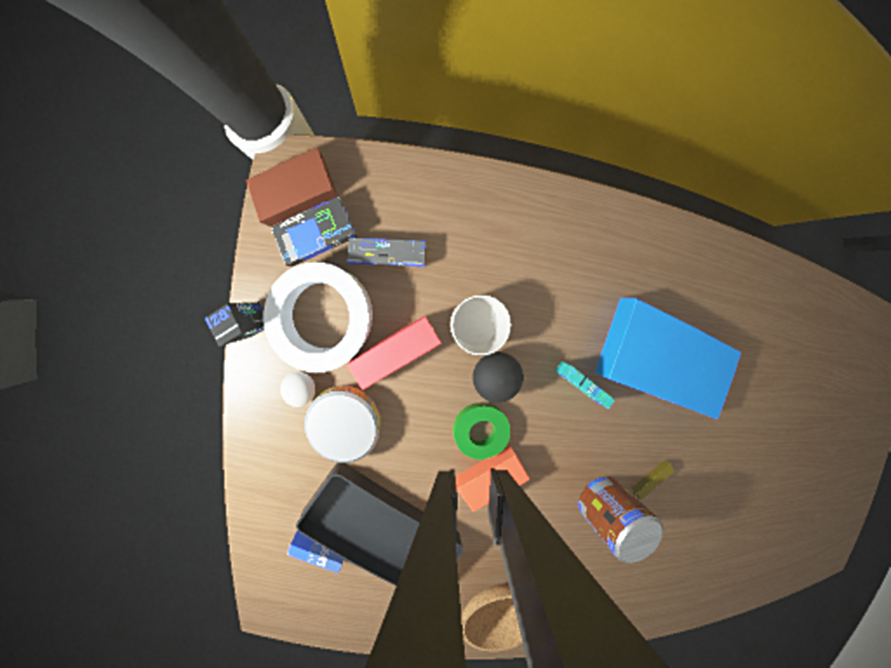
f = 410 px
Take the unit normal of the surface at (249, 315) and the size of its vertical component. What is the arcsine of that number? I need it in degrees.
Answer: 0°
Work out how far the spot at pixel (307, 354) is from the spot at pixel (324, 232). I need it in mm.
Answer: 131 mm
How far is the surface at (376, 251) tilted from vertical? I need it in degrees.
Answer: 90°
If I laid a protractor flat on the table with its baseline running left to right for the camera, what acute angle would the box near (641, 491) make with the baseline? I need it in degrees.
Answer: 35°
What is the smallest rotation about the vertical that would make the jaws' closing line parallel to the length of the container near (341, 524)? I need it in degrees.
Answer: 36°
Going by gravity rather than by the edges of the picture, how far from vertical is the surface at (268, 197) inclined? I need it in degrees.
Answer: 90°
